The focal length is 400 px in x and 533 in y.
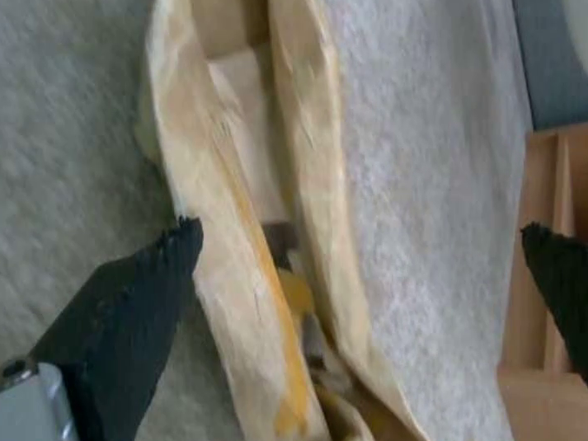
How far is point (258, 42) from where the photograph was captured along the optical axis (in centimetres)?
16.5

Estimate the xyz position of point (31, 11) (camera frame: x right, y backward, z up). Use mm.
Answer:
(-80, -132, 48)

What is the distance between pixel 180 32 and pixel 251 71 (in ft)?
0.11

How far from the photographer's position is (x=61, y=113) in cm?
13.6

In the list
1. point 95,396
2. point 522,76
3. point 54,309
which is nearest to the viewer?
point 95,396

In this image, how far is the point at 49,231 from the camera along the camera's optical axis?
0.13m

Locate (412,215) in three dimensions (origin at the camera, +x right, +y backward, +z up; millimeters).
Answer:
(101, -330, 3)

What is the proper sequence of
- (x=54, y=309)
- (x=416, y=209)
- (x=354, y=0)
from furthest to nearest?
(x=416, y=209)
(x=354, y=0)
(x=54, y=309)

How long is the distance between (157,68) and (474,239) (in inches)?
16.22

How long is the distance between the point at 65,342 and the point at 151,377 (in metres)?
0.02

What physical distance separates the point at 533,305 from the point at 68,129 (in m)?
0.58

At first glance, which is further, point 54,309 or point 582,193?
point 582,193

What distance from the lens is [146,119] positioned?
148mm

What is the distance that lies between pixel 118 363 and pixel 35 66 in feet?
0.29

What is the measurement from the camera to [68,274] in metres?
0.14

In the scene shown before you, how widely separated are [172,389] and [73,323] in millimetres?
82

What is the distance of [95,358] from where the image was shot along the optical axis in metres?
0.08

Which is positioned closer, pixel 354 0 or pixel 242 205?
pixel 242 205

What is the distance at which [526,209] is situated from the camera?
63.1 centimetres

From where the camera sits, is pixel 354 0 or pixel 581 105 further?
pixel 581 105

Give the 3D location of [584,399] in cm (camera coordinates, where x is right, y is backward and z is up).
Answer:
(35.4, -44.6, -16.4)

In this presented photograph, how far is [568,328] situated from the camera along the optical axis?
0.10 metres

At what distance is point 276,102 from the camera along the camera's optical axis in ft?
0.55
